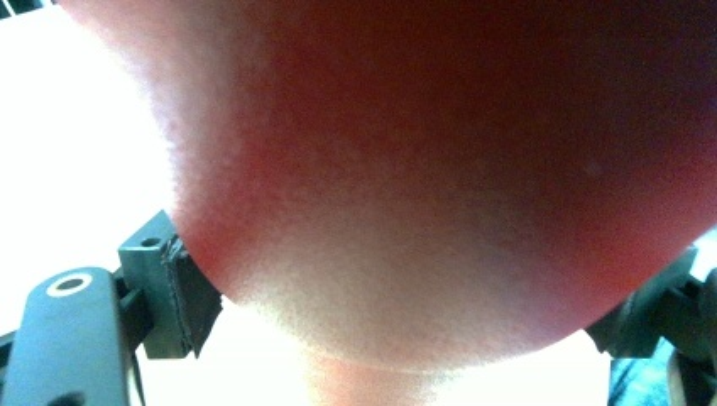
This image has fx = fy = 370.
the camera and the spot at pixel [48, 144] more than 20 inches apart? Return a boolean. Answer: False
How far does the spot at pixel [39, 141] lie from the point of view of this shot? Answer: ~9.4 inches
closer to camera: the spot at pixel [21, 278] or the spot at pixel [49, 34]? Answer: The spot at pixel [21, 278]
Estimate the camera's range to the spot at pixel [78, 168]. Answer: ~8.7 inches
What's the distance from my viewpoint to the spot at pixel [31, 73]? Answer: ~11.9 inches
How far is the spot at pixel [39, 159] away from the spot at pixel [21, 278]? Answer: ~3.5 inches
Please tell me the depth of the spot at pixel [39, 159] as seen from the camera. Answer: ~8.8 inches
